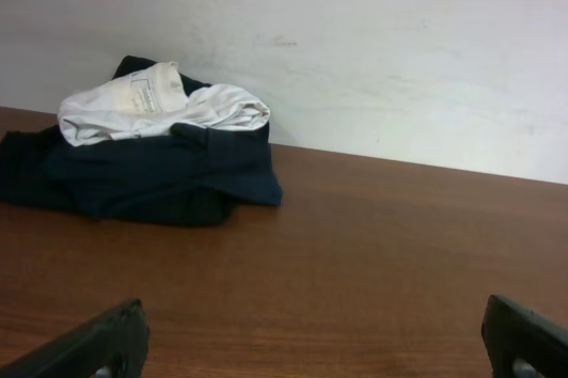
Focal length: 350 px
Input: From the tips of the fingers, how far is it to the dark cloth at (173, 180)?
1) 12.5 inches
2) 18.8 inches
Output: 1)
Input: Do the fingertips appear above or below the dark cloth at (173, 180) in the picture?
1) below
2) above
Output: 1)
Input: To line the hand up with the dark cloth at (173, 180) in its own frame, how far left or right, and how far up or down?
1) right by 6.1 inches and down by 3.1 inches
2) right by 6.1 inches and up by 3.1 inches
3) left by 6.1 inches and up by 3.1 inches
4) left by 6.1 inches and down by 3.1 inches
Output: 4)
